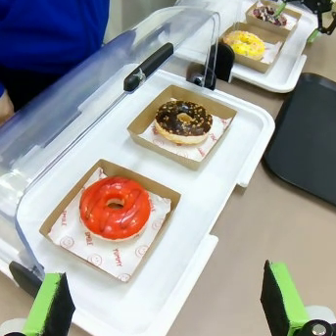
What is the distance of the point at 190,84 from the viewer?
2.100 ft

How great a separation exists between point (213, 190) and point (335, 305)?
239mm

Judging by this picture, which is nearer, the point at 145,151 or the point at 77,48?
the point at 145,151

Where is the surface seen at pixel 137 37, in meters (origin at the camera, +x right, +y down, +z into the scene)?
(-0.037, -0.168, 0.437)

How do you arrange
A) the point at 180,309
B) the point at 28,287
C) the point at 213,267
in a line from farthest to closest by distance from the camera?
the point at 213,267 → the point at 180,309 → the point at 28,287

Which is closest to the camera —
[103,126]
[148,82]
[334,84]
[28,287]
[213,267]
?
[28,287]

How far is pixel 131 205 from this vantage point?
445 mm

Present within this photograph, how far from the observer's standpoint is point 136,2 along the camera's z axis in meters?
1.403

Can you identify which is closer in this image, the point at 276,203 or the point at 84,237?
the point at 84,237

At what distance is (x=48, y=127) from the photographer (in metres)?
0.316

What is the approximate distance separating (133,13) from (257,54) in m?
0.935

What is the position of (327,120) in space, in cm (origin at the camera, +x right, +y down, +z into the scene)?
(31.9, -9.5, 65.6)

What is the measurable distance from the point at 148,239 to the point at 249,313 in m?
0.159

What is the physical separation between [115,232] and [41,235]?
0.094 metres

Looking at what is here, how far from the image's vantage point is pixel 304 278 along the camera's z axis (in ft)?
1.430

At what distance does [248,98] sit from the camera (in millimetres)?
669

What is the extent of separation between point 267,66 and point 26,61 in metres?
0.495

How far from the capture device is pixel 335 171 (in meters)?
0.567

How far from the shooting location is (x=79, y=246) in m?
0.434

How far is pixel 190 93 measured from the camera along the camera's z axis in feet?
2.019

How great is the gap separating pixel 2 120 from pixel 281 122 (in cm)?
56.3

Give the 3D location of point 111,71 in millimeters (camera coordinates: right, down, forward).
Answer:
(-61, -104, 372)

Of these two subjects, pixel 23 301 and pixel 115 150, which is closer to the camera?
pixel 23 301
